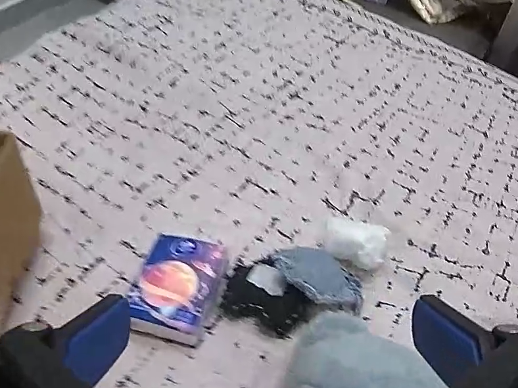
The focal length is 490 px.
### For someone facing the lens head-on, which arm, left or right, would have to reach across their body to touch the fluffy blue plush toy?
Right

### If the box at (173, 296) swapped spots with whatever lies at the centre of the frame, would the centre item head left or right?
Left

